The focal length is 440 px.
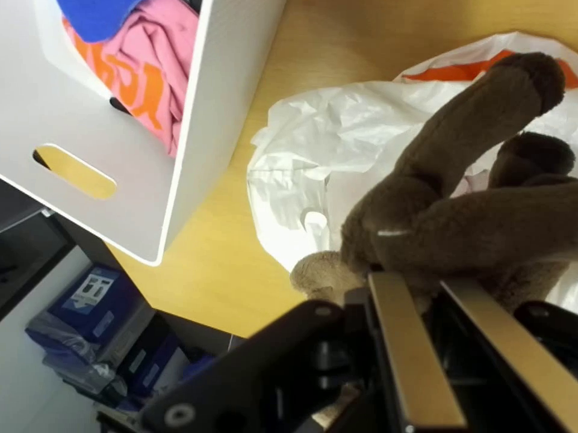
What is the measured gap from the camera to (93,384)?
14.426 feet

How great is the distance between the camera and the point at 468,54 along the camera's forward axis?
33.1 cm

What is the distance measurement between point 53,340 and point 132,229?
4.191 meters

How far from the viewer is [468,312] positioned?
0.332ft

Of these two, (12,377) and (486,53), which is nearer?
(486,53)

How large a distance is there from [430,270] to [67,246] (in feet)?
15.695

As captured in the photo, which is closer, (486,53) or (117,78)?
(486,53)

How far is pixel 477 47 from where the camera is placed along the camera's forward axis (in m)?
0.325

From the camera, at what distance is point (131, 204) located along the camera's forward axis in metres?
0.523

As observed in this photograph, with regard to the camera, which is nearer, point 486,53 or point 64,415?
point 486,53

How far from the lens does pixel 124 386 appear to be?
451.7cm

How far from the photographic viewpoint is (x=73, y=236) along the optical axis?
14.204 feet

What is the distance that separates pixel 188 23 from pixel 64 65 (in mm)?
264

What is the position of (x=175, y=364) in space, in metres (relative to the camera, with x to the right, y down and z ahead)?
(-1.250, 1.648, 4.995)

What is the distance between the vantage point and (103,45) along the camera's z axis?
451 millimetres

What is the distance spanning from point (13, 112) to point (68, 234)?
420.2cm

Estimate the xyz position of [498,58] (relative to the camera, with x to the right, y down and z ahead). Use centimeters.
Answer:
(15.7, -11.9, 32.2)

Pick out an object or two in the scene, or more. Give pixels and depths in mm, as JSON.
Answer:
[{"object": "toy moose", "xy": [511, 225], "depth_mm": 115}]
